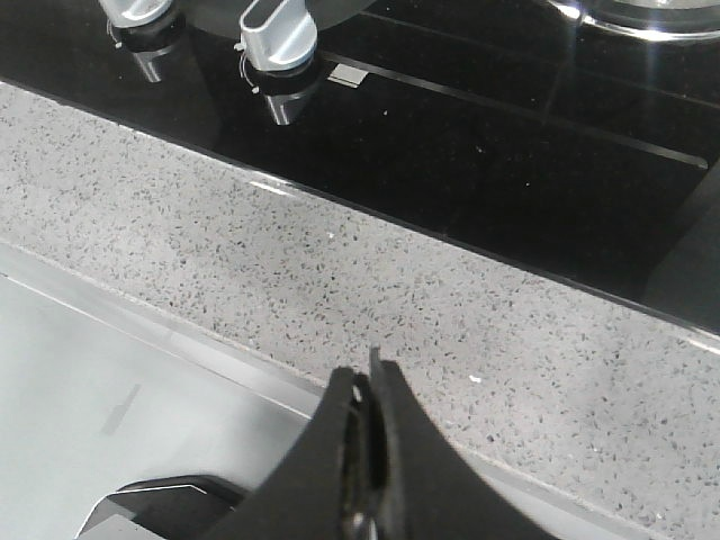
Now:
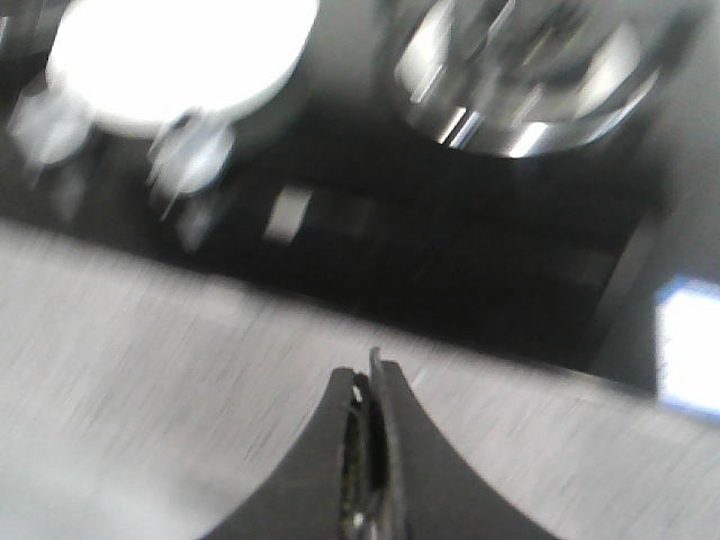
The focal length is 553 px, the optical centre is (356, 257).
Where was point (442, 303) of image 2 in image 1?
[549, 213]
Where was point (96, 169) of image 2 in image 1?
[183, 27]
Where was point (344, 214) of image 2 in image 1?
[449, 100]
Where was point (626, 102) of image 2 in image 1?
out of view
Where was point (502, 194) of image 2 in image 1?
[633, 87]
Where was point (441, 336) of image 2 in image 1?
[544, 251]
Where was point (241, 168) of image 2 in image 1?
[336, 35]
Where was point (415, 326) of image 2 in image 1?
[517, 237]
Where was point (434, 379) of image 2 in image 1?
[532, 295]
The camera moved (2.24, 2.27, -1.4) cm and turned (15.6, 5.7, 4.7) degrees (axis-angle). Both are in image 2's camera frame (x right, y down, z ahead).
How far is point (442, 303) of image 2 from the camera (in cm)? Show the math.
In image 1: (549, 213)
Lens distortion: small
Without the rotation = (549, 213) rotated by (-15.6, -5.7, -4.7) degrees = (493, 351)
Parallax in x = 493 − 442 = 51 px
Pixels from centre = 493 − 356 = 137 px
Depth = (focal length × move right − pixels from centre × move ahead) / parallax = (553 × 2.24 − 137 × (-1.4)) / 51 = (1238.72 − (-191.8)) / 51 = 1430.52 / 51 = 28.0 cm
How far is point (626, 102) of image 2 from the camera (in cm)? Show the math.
In image 1: out of view, so can't triangulate
Depth ≈ 38.7 cm
